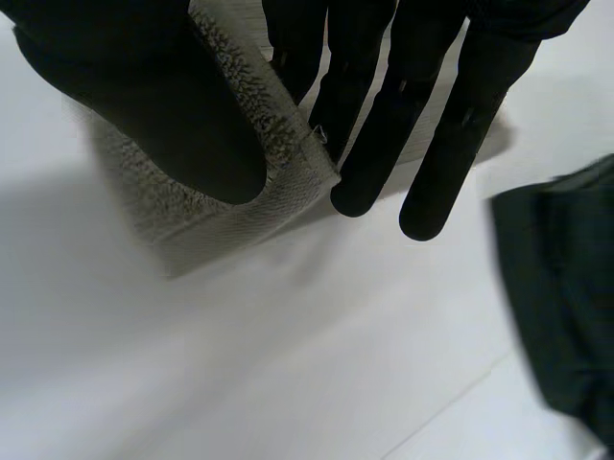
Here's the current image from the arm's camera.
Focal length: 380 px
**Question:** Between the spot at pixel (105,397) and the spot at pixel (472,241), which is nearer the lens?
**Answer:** the spot at pixel (105,397)

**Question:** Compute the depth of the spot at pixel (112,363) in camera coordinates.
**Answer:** approximately 18.1cm

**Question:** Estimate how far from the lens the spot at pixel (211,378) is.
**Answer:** approximately 19.9cm

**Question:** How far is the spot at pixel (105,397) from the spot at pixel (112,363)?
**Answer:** approximately 1.6cm

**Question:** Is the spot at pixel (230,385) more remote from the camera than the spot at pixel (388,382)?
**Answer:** no

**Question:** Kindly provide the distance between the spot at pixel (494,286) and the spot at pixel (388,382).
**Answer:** approximately 11.2cm

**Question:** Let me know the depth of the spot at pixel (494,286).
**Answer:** approximately 28.2cm

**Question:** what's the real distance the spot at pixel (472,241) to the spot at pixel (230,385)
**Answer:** approximately 19.6cm

